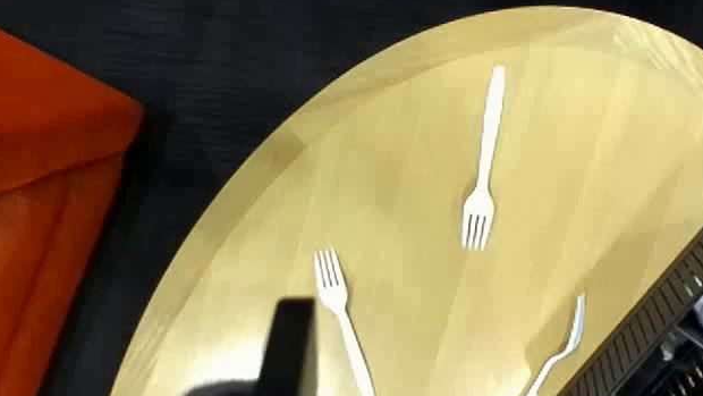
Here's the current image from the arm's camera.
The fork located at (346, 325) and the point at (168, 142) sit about 62.9 cm from each other.
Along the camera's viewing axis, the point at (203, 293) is 76.6 cm out.
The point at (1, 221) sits 89.8 cm from the camera.
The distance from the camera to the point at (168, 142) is 129.3 cm.
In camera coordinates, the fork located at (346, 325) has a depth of 76.5 cm.
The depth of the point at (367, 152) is 73.0 cm.
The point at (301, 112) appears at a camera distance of 72.4 cm.
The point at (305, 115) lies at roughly 72.5 cm from the camera.
